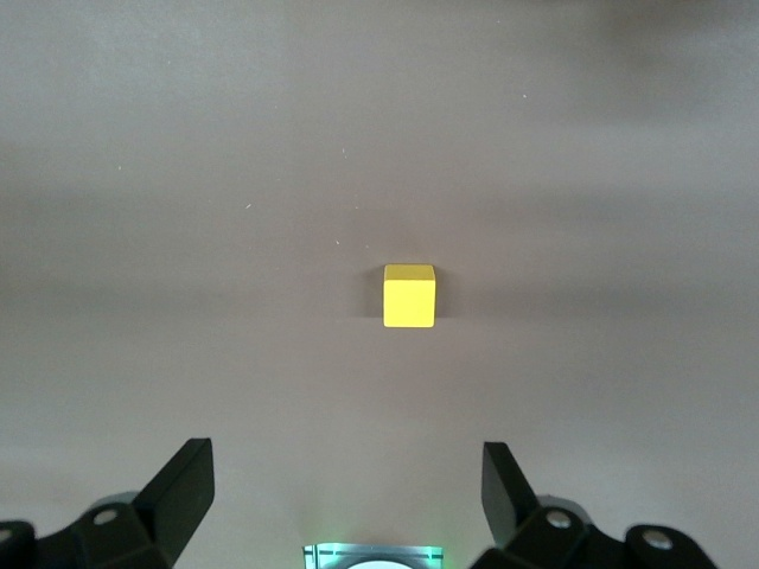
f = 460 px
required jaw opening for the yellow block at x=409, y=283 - 4.7 centimetres
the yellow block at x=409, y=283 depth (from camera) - 43.4 centimetres
